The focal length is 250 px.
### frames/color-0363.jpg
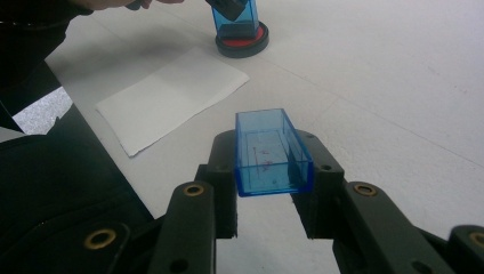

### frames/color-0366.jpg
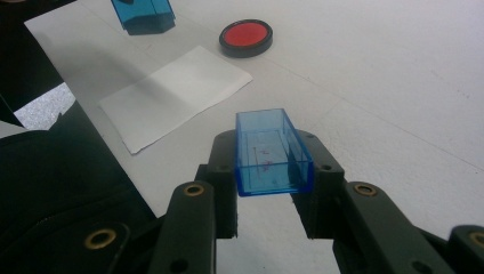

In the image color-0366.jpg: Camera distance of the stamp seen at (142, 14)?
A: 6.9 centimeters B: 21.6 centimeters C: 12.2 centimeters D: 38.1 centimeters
B
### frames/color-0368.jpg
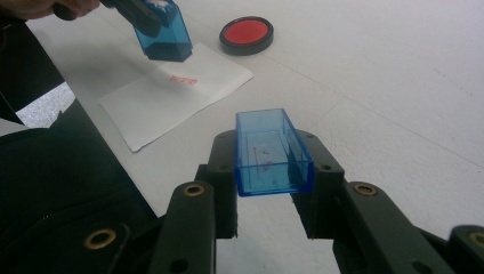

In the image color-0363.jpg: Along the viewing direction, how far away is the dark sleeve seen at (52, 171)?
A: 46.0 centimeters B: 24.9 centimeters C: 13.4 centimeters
B
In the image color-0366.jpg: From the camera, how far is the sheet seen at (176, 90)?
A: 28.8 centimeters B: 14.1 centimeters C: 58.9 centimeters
A
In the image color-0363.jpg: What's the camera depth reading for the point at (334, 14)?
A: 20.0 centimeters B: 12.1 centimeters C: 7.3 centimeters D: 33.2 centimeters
D
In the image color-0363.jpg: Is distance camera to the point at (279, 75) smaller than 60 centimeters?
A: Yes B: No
A
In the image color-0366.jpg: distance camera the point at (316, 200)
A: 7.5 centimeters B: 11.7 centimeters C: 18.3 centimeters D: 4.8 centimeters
A
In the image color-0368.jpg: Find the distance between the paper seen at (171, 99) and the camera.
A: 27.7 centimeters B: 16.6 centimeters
A
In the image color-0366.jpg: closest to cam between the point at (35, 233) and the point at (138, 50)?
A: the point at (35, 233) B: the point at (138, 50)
A
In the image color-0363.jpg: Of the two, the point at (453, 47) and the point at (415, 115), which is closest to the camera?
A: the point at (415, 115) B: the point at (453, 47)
A
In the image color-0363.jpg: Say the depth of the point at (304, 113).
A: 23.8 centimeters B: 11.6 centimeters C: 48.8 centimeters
A
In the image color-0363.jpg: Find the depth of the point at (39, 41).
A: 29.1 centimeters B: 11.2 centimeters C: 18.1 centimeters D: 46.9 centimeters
A
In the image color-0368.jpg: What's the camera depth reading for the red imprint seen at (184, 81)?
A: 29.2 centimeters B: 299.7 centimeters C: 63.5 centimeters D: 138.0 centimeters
A
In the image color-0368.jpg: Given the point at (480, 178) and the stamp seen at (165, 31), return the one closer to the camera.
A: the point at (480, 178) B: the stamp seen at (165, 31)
A
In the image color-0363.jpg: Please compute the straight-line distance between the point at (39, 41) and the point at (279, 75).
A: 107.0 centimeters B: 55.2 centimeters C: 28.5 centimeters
C
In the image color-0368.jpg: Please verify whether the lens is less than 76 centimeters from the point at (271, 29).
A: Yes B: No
A
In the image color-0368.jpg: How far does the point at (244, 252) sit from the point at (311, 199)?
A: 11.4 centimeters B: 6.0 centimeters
A
